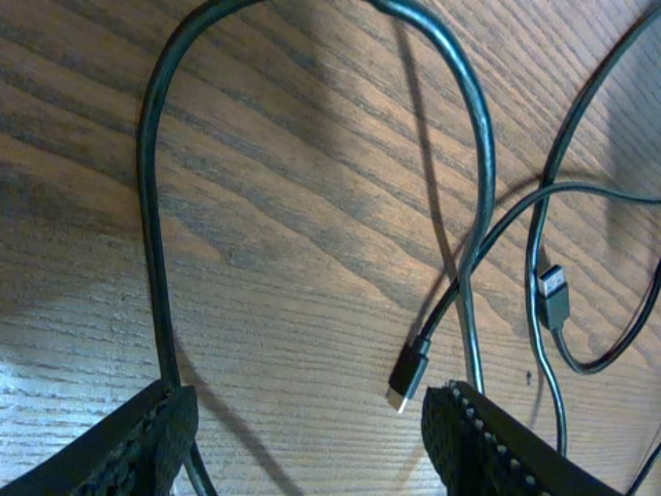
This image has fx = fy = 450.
**Check which of the spot at column 616, row 243 and the spot at column 237, row 137 is farther from the camera. Format: JSON**
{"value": "spot at column 616, row 243"}

**How far off is the spot at column 241, row 234 from the spot at column 237, row 137 in cm? A rough figure will do. Format: JSON**
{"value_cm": 3}

**Can you estimate how far the spot at column 292, row 357 is from the spot at column 616, row 243 in cm? A rough figure will do. Format: JSON**
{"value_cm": 22}

**How far is the spot at column 29, row 418 from where the picture was taken in cm? A rough figure will do. Format: JSON**
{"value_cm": 12}

**Next: depth of the spot at column 292, row 357 minus depth of the spot at column 241, row 234. I need it in cm. A rough figure will do. Format: JSON**
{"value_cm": 2}

